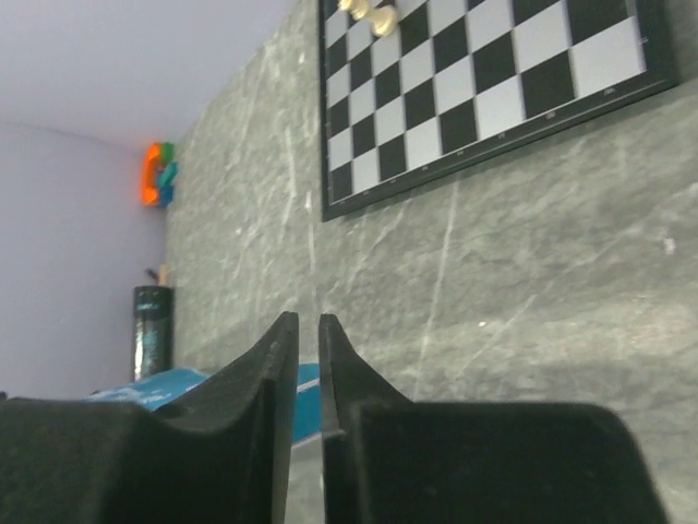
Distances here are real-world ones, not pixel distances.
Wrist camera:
I want to know how far the point at <597, 239> is from the point at <624, 384>.
8.7cm
From where this photo was taken, how far away is the point at <624, 384>?
27.9cm
Under 39cm from the camera, the point at <97, 28>? True or false?
False
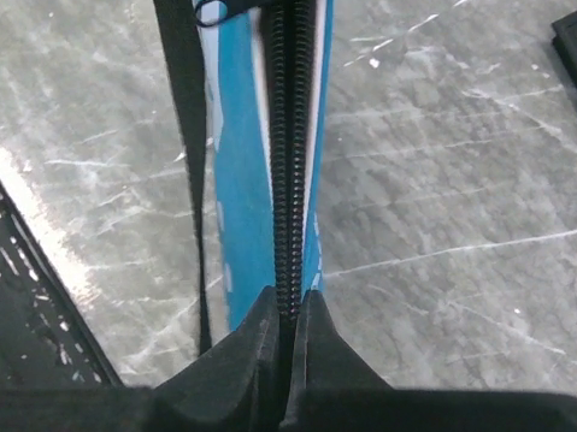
I want to know how far the point at <84, 376> is from the point at <341, 217>.
19.4cm
From where this photo was taken, how far away is the point at <123, 243>?
34.2cm
Under 20cm from the camera, the point at <341, 217>? True or false?
False
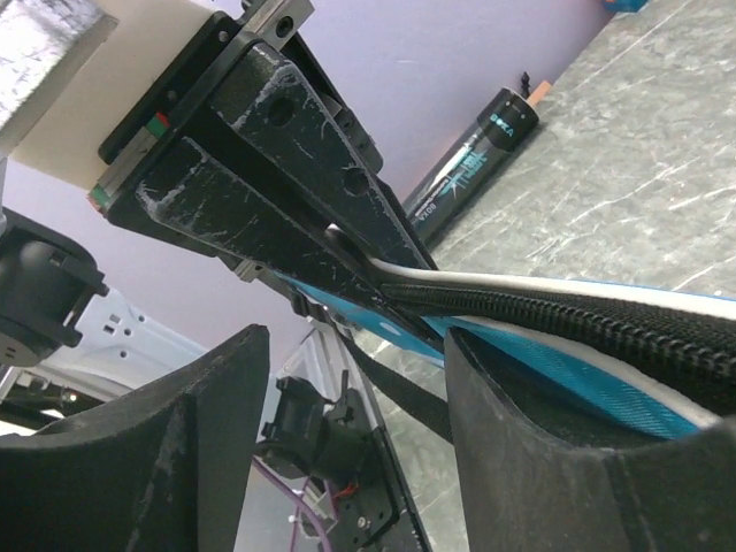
I want to know how far the point at <734, 296> is from the point at <278, 263>.
36.7cm
From where this photo was taken, how far away is the point at <176, 70>?
12.5cm
Under 42cm from the camera, the point at <535, 50>? True or false?
False
